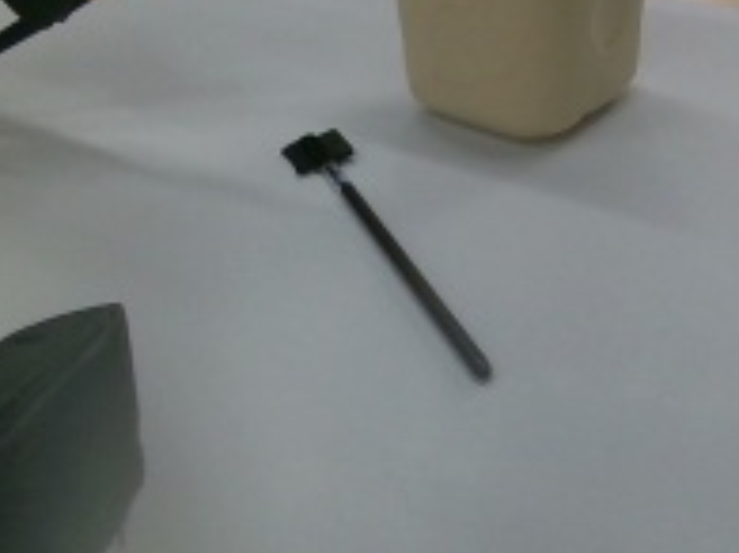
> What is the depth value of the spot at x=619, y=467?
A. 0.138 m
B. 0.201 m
B
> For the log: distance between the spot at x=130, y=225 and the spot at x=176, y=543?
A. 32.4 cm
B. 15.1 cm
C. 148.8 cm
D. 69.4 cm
B
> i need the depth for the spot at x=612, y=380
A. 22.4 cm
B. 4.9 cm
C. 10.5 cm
A
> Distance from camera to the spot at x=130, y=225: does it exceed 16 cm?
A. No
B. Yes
B
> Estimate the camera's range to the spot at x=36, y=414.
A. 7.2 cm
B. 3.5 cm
A
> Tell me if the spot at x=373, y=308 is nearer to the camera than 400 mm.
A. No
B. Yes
B
